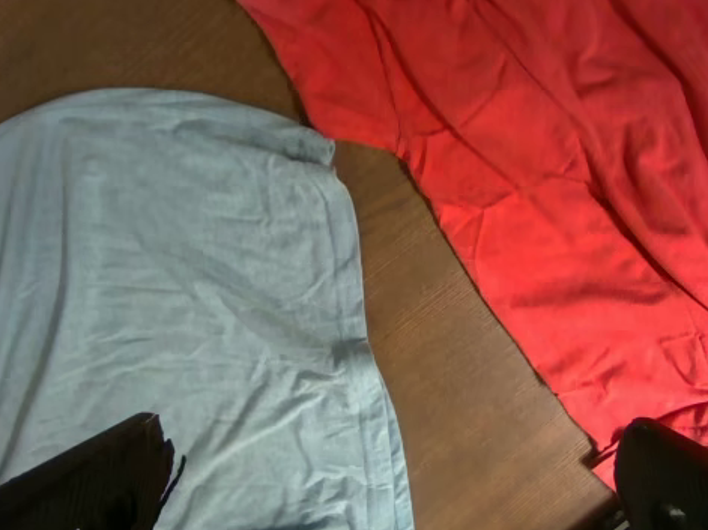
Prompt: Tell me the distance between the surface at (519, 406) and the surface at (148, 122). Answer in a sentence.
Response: The direct distance between the surface at (519, 406) and the surface at (148, 122) works out to 14.3in.

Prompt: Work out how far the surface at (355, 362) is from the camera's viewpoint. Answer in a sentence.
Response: From the look of it, the surface at (355, 362) is 15.2in from the camera.

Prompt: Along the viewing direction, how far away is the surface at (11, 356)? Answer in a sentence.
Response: In this image, the depth of the surface at (11, 356) is roughly 15.6in.

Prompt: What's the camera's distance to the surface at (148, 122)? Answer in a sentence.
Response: The camera is separated from the surface at (148, 122) by 14.5in.

